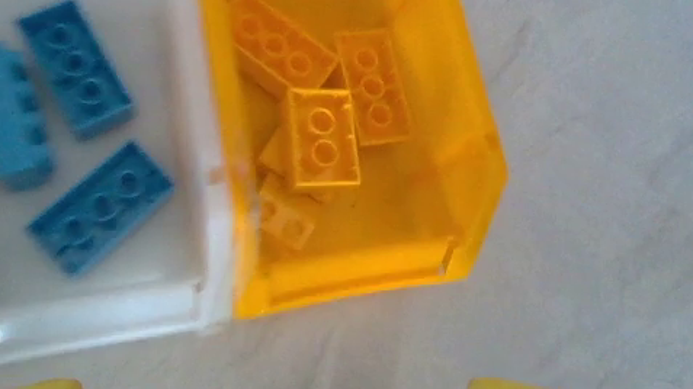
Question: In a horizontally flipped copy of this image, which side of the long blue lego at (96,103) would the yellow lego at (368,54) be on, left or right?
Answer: left

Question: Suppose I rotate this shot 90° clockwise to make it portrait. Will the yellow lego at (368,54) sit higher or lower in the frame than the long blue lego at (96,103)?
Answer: lower

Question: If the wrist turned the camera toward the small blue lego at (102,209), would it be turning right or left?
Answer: left

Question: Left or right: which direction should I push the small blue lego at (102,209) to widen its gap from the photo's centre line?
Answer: left

